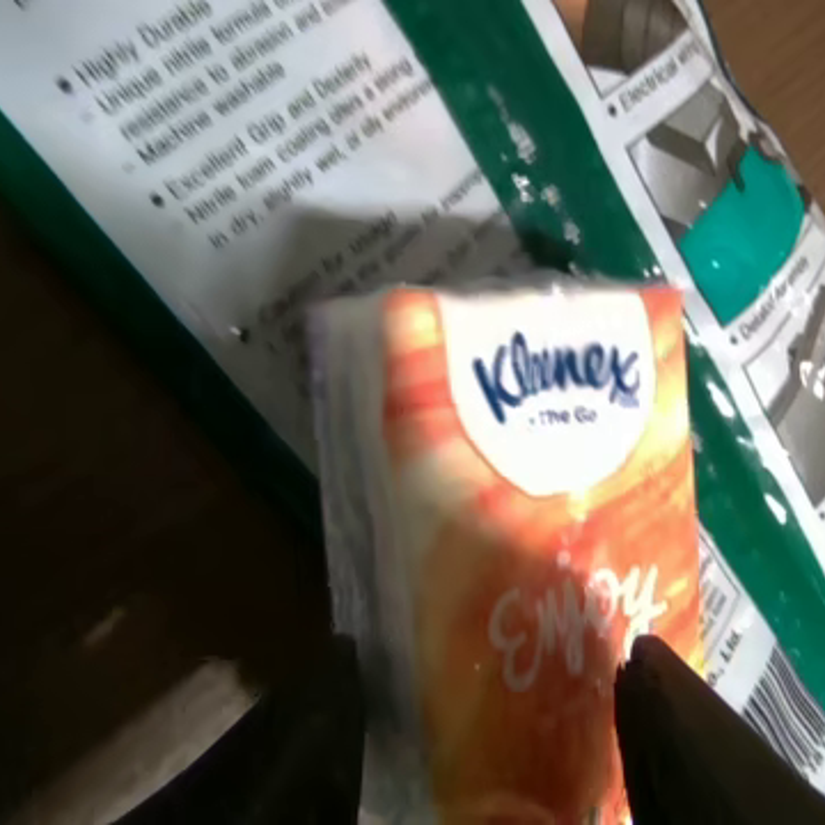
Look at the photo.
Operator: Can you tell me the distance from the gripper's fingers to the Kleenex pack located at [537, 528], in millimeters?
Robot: 24 mm
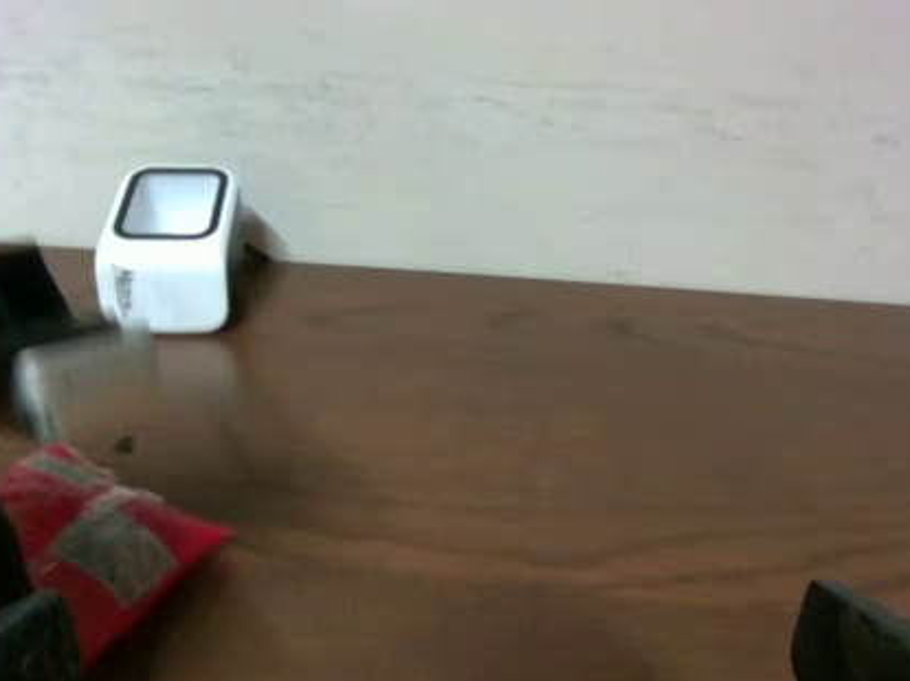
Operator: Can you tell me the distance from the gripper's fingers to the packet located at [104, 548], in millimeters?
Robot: 233 mm
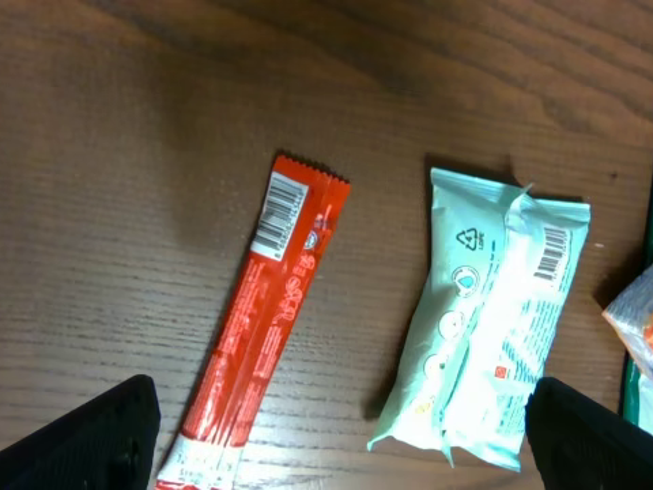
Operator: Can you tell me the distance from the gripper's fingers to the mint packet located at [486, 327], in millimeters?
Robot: 116 mm
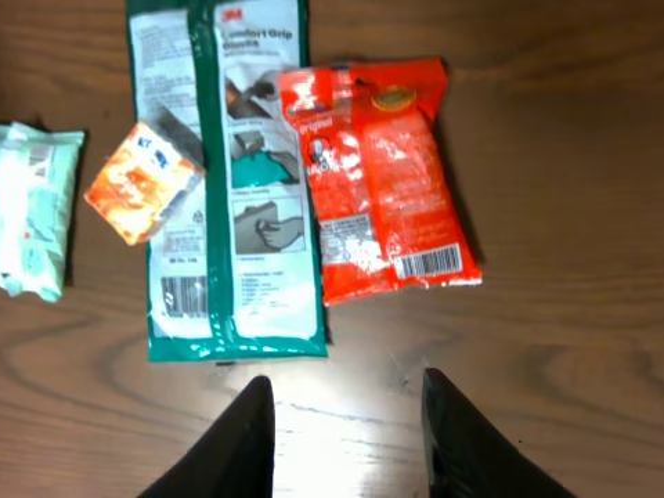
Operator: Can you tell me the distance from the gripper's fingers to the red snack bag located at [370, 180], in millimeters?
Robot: 214 mm
